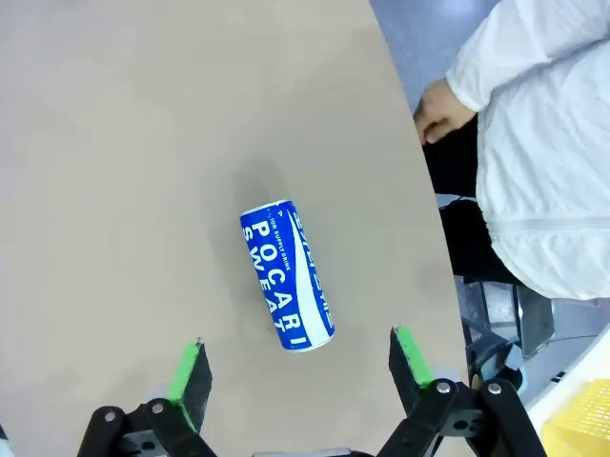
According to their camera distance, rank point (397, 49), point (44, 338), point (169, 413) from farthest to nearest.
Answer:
point (397, 49) → point (44, 338) → point (169, 413)

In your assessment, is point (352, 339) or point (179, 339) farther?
point (352, 339)

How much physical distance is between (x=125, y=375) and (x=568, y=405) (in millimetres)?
745

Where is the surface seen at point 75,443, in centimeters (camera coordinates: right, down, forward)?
(-26.1, 23.7, 27.4)

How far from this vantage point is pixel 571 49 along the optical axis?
0.770 ft

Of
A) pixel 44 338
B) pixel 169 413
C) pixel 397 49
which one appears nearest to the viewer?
pixel 169 413

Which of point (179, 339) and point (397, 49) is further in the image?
point (397, 49)

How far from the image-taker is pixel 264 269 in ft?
0.933

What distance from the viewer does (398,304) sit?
36.4 cm

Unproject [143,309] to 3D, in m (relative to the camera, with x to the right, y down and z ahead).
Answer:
(-0.156, 0.072, 0.301)

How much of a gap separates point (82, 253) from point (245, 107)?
0.220 meters

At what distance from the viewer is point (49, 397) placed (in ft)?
0.885

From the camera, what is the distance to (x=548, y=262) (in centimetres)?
36.8

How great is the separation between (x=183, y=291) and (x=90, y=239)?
108 millimetres

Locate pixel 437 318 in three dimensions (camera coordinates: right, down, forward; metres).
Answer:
(0.157, 0.098, 0.377)

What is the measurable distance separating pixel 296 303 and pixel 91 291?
0.202 meters

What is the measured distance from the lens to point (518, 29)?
0.263 metres

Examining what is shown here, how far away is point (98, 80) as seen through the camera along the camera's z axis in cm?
29.0

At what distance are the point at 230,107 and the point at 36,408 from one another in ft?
1.321

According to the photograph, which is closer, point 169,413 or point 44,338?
point 169,413

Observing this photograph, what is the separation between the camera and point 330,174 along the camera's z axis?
347mm

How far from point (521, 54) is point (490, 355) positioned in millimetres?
958

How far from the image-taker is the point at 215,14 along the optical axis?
319mm
